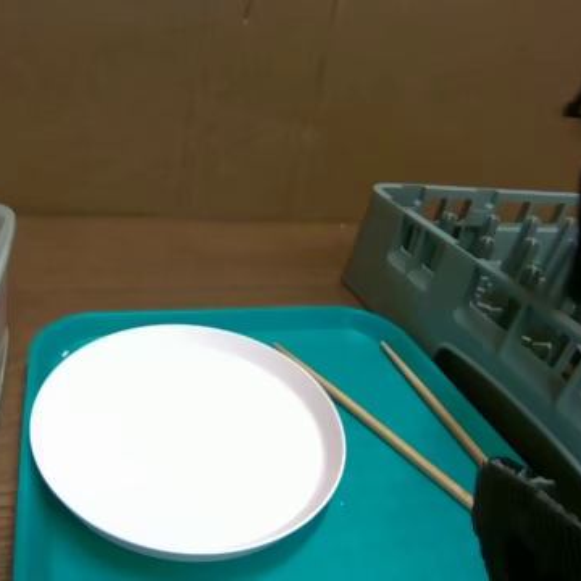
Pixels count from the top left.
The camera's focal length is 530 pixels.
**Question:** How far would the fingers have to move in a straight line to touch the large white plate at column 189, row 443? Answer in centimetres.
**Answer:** The fingertips are 23.4 cm from the large white plate at column 189, row 443.

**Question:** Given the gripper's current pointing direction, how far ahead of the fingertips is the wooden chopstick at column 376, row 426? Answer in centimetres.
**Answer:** It's 21.0 cm.

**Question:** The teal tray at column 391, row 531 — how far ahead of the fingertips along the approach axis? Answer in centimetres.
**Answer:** It's 13.2 cm.

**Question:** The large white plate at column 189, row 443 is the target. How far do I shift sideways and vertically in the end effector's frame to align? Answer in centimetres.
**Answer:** In the gripper's own frame, pointing the fingers straight at the large white plate at column 189, row 443 calls for a shift of 2.2 cm to the left and 15.1 cm down.

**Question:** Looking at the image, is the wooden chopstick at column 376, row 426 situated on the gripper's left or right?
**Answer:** The wooden chopstick at column 376, row 426? right.

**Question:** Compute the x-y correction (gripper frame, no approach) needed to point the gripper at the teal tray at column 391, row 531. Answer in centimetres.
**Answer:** The alignment correction needed for the teal tray at column 391, row 531 in the end effector's frame is 9.3 cm to the right and 17.5 cm down.

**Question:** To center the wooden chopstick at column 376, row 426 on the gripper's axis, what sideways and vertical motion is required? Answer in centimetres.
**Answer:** The alignment correction needed for the wooden chopstick at column 376, row 426 in the gripper's own frame is 10.3 cm to the right and 16.7 cm down.

